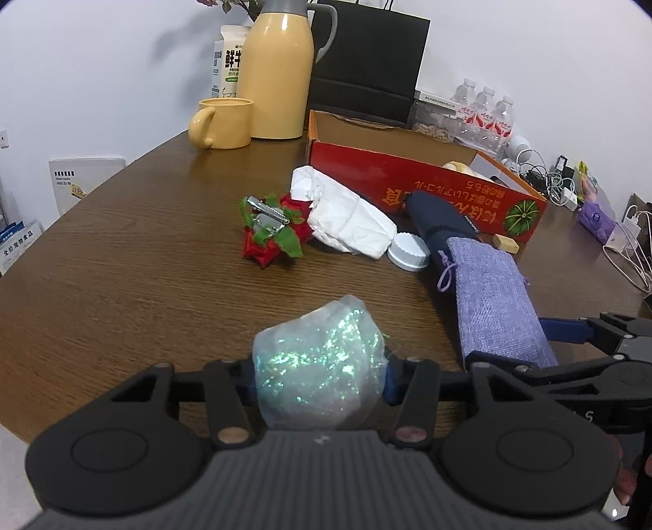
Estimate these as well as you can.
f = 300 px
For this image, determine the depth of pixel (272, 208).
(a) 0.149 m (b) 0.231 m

b

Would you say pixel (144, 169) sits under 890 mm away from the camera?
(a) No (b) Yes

b

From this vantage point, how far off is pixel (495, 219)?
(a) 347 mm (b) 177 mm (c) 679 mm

a

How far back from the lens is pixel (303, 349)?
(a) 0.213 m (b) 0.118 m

b

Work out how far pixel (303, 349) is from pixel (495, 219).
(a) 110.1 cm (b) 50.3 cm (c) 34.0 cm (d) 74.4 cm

c

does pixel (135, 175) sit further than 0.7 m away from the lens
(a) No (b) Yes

a

